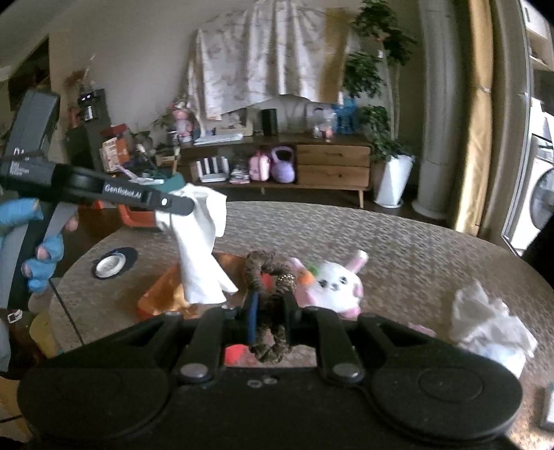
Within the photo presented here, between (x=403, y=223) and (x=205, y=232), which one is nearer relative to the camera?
(x=205, y=232)

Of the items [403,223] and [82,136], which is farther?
[82,136]

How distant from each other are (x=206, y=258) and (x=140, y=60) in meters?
2.488

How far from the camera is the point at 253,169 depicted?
1823mm

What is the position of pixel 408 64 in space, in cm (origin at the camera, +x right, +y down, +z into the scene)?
(92.7, -117.3, 129.0)

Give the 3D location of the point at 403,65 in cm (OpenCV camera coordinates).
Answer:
(89.5, -116.1, 130.6)

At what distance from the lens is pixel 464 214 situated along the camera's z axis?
4.266 ft

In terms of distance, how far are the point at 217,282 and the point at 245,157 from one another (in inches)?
71.28

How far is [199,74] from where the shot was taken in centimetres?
168.8

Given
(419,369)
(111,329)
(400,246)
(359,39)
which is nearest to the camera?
(419,369)

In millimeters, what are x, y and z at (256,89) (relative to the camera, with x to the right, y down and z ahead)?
(-113, -1081, 1678)

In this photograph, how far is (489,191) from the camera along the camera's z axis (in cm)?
116.9

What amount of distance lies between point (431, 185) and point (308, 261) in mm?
1457

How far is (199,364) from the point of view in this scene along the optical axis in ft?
0.189

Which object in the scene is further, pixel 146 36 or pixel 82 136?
pixel 82 136

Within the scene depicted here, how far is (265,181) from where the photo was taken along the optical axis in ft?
6.154

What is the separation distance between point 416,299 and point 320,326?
43.5 centimetres

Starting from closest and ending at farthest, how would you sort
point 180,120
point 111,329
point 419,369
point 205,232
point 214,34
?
1. point 419,369
2. point 205,232
3. point 111,329
4. point 214,34
5. point 180,120

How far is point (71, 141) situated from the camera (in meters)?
2.089

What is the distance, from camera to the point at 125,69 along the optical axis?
5.966 feet

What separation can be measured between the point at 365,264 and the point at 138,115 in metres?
2.465

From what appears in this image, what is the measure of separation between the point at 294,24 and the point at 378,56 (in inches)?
24.72

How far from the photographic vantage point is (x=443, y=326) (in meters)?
0.355
